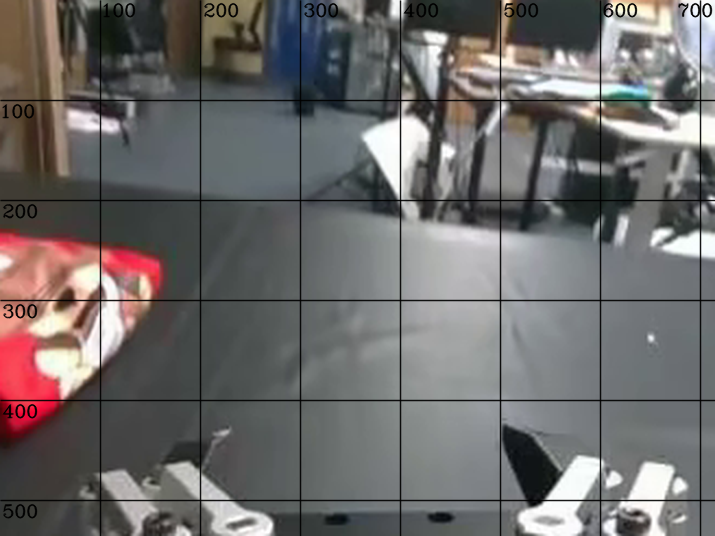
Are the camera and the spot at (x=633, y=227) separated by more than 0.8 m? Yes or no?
yes
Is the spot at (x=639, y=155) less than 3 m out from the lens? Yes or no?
yes
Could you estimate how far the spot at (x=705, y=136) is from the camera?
1.6 m
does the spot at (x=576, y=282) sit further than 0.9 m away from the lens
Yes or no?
no
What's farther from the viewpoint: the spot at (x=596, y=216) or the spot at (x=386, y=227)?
the spot at (x=596, y=216)
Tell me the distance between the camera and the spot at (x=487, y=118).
2.3 m
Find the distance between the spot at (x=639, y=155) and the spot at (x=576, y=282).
1.1 m
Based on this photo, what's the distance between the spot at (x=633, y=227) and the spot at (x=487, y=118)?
0.7 m
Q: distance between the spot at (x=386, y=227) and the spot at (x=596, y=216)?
3.5 m
